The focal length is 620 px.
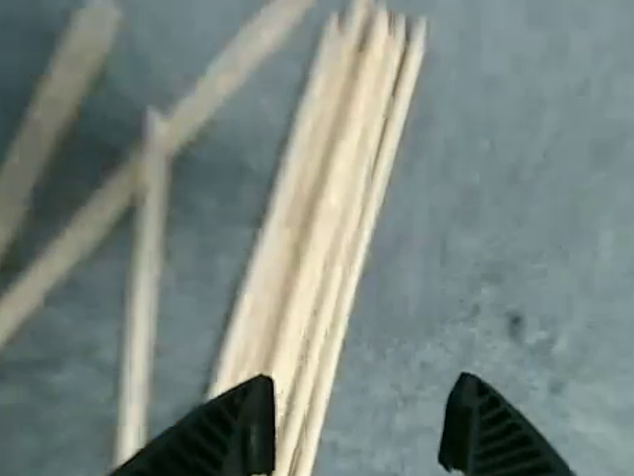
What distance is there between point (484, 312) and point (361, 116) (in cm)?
8.2

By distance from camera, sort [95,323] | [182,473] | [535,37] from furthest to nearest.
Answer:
[535,37]
[95,323]
[182,473]

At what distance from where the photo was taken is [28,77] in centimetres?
21.8

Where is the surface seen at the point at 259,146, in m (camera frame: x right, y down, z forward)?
(-0.020, -0.032, 0.220)

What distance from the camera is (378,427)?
0.204 m

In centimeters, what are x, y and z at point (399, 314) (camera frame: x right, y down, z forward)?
(2.8, 2.6, 21.2)

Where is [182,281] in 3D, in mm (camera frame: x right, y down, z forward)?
(-45, 15, 208)

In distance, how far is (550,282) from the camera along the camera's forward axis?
21.9 cm

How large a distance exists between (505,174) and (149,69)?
0.433 feet

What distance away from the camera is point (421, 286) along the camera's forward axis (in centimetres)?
21.5

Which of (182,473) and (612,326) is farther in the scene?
(612,326)

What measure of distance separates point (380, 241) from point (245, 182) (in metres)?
0.051

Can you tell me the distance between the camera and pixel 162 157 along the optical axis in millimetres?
216

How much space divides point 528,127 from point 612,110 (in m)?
0.034

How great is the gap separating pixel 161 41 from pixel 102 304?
0.095 metres

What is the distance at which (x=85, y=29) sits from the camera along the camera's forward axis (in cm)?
22.4

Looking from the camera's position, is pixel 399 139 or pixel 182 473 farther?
pixel 399 139

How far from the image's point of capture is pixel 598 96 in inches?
9.29

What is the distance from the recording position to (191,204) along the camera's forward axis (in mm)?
214

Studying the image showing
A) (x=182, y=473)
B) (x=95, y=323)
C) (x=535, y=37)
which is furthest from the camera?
(x=535, y=37)

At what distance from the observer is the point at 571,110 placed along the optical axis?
0.234 m

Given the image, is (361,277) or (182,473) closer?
(182,473)

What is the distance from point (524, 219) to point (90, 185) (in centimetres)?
15.2
